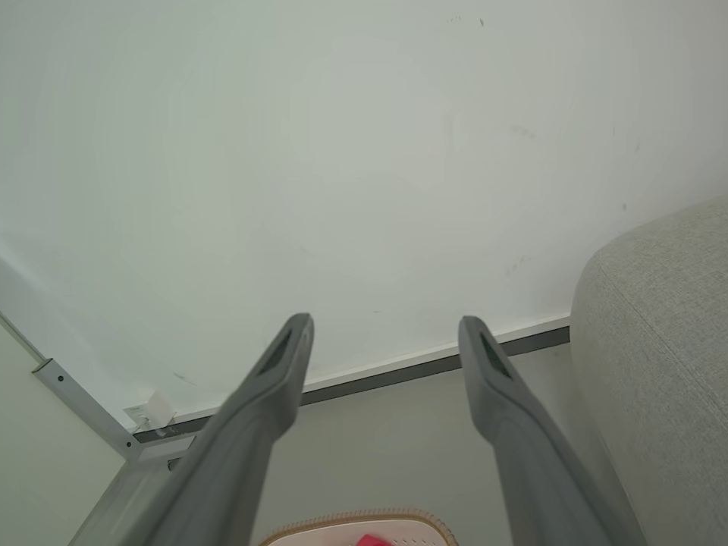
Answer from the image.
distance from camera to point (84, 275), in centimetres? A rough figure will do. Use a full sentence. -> From the lens, point (84, 275) is about 83 centimetres away.
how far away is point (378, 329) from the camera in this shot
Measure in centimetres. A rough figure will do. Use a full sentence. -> From the lens, point (378, 329) is about 78 centimetres away.
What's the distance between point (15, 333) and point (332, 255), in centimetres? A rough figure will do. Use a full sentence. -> A straight line from point (15, 333) to point (332, 255) would be 69 centimetres long.
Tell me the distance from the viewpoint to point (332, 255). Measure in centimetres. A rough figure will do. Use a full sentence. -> Along the camera's viewing axis, point (332, 255) is 72 centimetres out.
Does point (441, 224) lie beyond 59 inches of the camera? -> No
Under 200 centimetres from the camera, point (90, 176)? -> Yes
